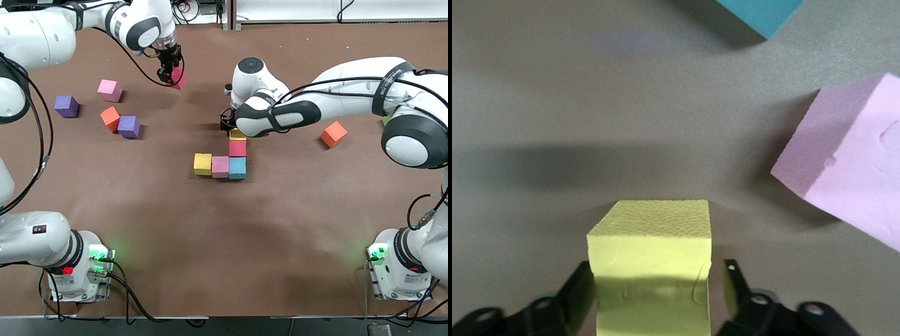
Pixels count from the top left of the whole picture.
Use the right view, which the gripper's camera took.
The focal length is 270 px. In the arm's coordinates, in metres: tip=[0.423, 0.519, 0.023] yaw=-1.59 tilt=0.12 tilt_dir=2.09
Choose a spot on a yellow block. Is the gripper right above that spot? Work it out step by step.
Yellow block: pixel (651, 259)
Spot straight below the gripper: (659, 267)
Gap right in the image ~ 0.003 m
Gap up in the image ~ 0.025 m
Image right, in the arm's axes = (cos(yaw), sin(yaw)) = (cos(-1.59), sin(-1.59)) = (-0.019, -1.000)
Image up, in the arm's axes = (-sin(yaw), cos(yaw)) = (1.000, -0.019)
Move = gap right * image right + gap up * image up = 0.003 * (-0.019, -1.000) + 0.025 * (1.000, -0.019) = (0.025, -0.003) m
New position = tip + move = (0.423, 0.519) + (0.025, -0.003) = (0.448, 0.516) m
Length of the move = sqrt(0.025**2 + (-0.003)**2) = 0.025 m
Lined up (within 0.02 m)? 0.025 >= 0.02, so no
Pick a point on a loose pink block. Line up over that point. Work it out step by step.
Loose pink block: pixel (851, 175)
Spot straight below the gripper: (659, 267)
Gap right in the image ~ 0.088 m
Gap up in the image ~ 0.064 m
Image right, in the arm's axes = (cos(yaw), sin(yaw)) = (cos(-1.59), sin(-1.59)) = (-0.019, -1.000)
Image up, in the arm's axes = (-sin(yaw), cos(yaw)) = (1.000, -0.019)
Move = gap right * image right + gap up * image up = 0.088 * (-0.019, -1.000) + 0.064 * (1.000, -0.019) = (0.062, -0.089) m
New position = tip + move = (0.423, 0.519) + (0.062, -0.089) = (0.485, 0.430) m
Length of the move = sqrt(0.062**2 + (-0.089)**2) = 0.108 m
Lined up before moving (within 0.02 m)? 0.108 >= 0.02, so no
